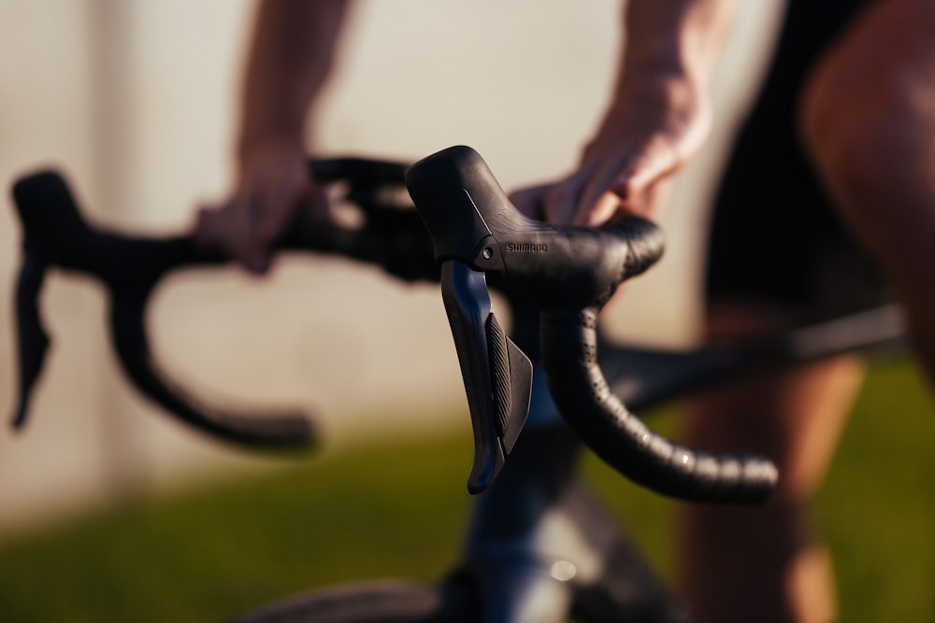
- the brake lever blade at (486, 372) longest visible dimension: 10.5 cm
- the brake lever blade at (486, 372) real width: 3.4 cm
